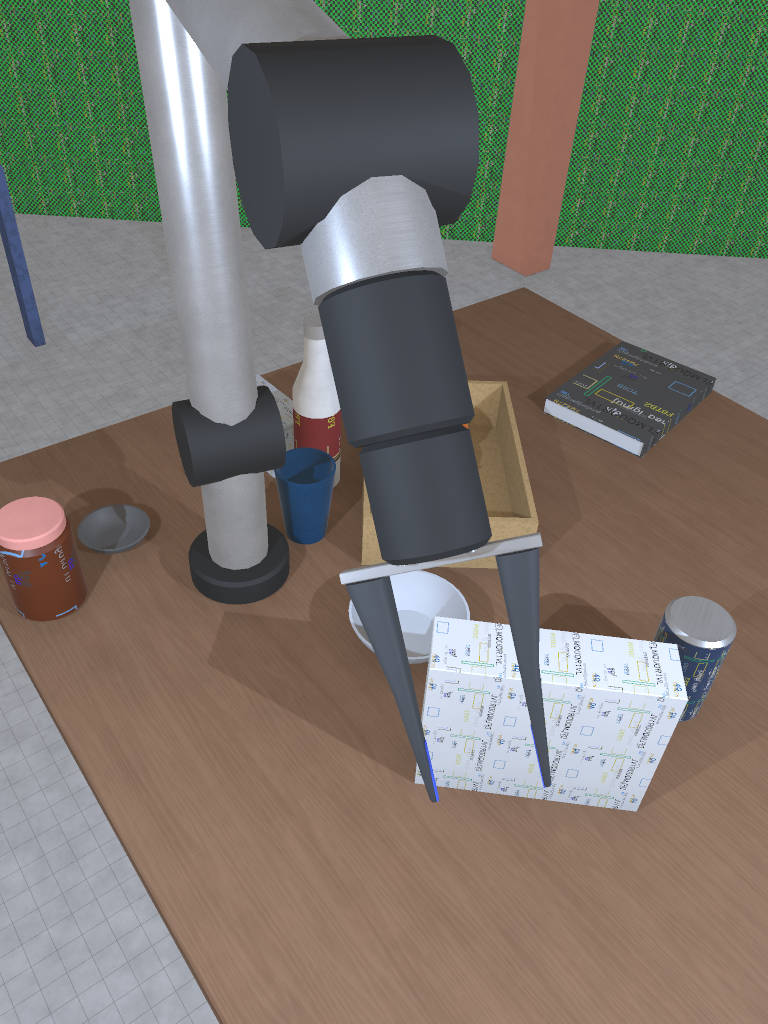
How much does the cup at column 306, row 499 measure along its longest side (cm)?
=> approximately 11.4 centimeters
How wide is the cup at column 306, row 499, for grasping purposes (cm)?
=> approximately 6.2 centimeters
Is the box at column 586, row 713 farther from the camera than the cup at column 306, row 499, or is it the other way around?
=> the cup
